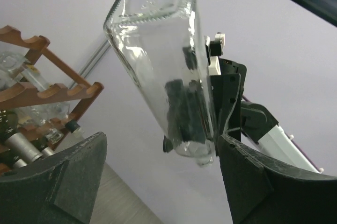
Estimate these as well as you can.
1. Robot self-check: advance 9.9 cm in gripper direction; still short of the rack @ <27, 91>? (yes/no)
yes
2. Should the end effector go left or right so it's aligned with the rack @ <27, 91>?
left
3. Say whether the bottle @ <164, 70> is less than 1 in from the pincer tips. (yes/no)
no
